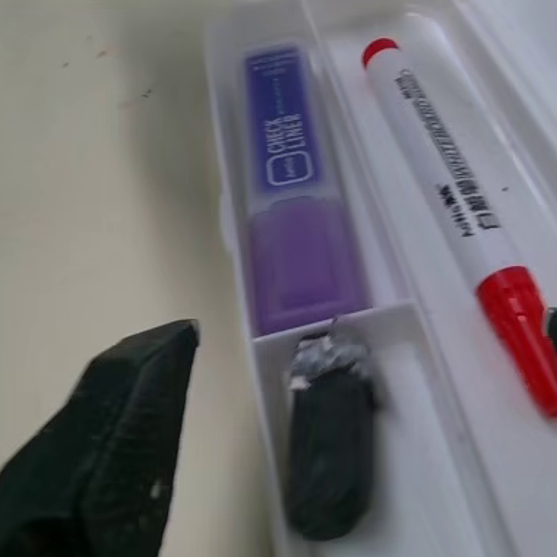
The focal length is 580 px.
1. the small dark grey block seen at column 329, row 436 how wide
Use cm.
1.7 centimetres
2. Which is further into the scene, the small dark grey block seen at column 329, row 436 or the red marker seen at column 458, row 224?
The red marker
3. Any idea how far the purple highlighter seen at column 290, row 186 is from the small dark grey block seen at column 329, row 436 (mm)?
70 millimetres
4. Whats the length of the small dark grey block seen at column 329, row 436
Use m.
0.042 metres
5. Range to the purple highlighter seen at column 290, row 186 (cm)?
15.5 centimetres
